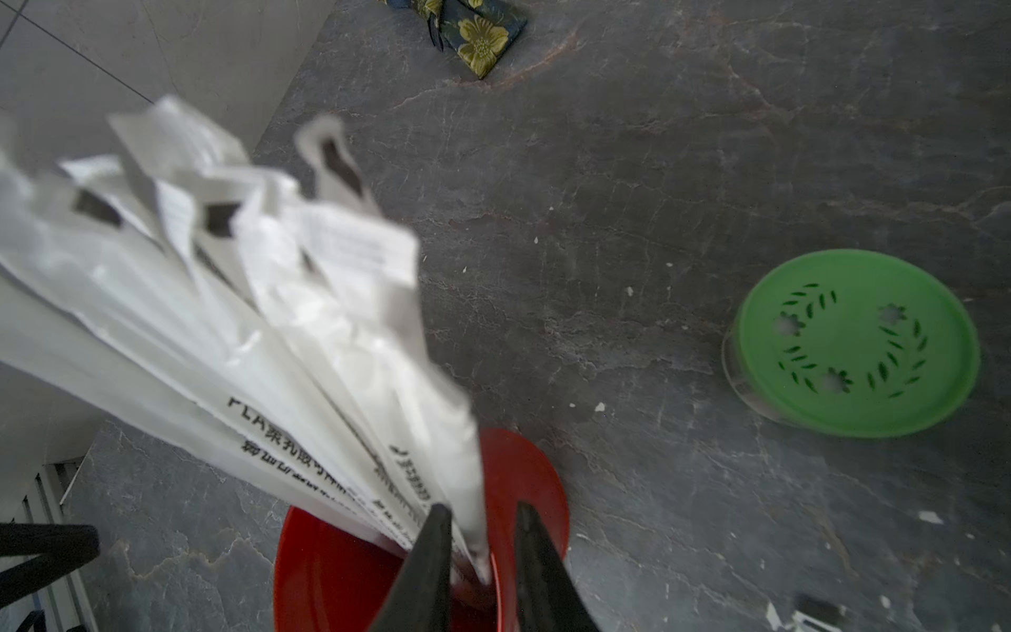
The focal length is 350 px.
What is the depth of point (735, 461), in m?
0.179
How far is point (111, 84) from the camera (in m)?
0.373
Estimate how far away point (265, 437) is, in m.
0.088
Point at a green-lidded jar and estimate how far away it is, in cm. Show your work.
Pixel: (852, 343)
Endpoints: (831, 435), (875, 252)
Size in the image = sqrt((875 - 831)**2 + (435 - 252)**2) = 188 px
True size ~ 6.8 cm
Depth = focal length * true size / size in the image = 350 * 6.8 / 188 = 12.7 cm
